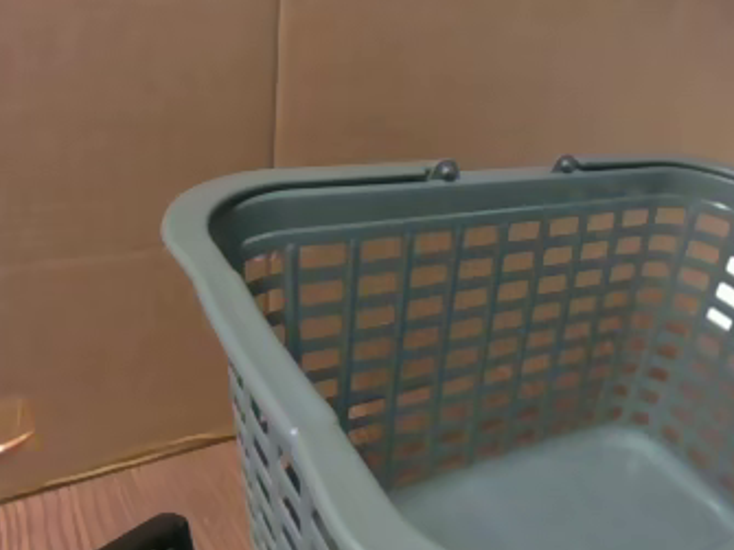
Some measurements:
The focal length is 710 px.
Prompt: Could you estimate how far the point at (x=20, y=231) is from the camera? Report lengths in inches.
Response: 18.0

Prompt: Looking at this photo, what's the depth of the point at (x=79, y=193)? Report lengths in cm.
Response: 46.1

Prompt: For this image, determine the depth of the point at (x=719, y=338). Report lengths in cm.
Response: 51.8

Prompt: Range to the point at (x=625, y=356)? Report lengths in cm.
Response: 56.9

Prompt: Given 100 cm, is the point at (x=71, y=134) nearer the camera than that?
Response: Yes.

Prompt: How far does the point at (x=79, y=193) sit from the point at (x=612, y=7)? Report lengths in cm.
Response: 43.1

